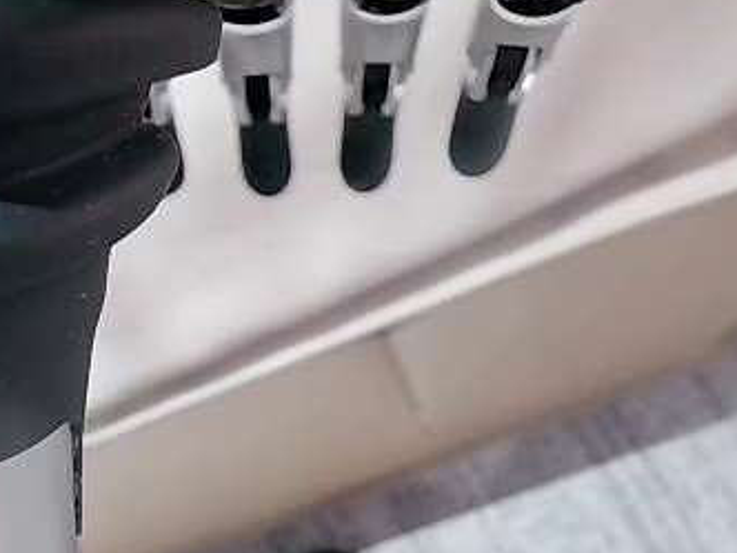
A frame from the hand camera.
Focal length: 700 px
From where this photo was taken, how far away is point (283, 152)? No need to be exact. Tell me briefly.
Point (283, 152) has a depth from the camera of 181 millimeters.
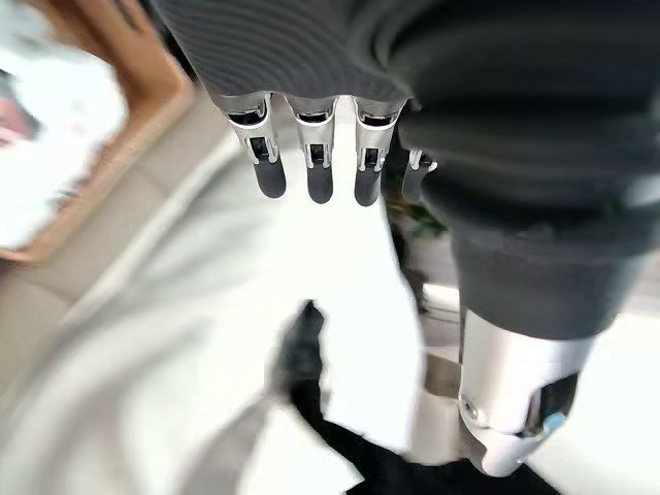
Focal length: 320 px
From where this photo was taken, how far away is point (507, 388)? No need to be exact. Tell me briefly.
Point (507, 388) has a depth from the camera of 84 millimeters.
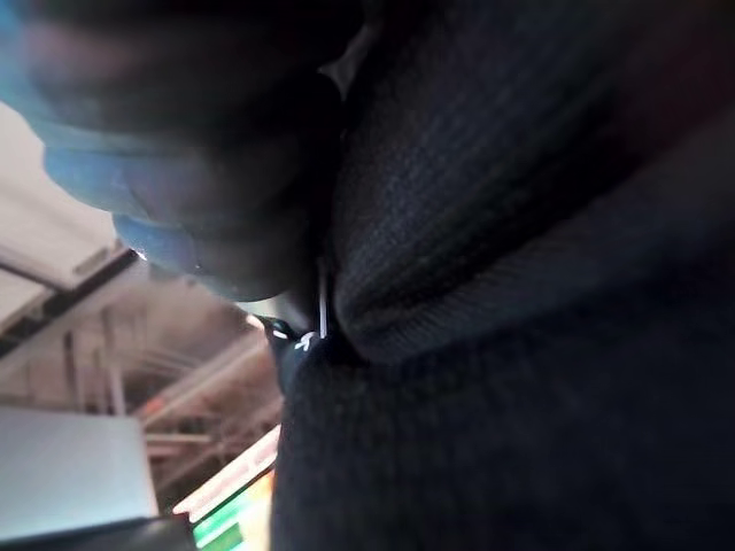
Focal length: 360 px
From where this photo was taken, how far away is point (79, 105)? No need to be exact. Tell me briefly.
Point (79, 105) has a depth from the camera of 52 millimeters.
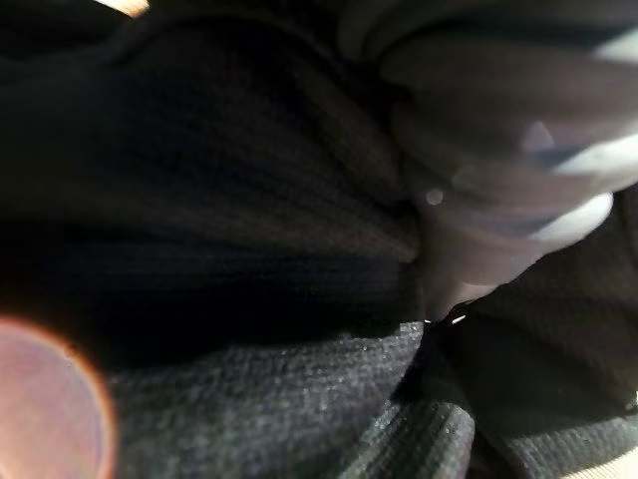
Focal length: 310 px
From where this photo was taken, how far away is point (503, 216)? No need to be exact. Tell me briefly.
Point (503, 216) has a depth from the camera of 61 millimeters.
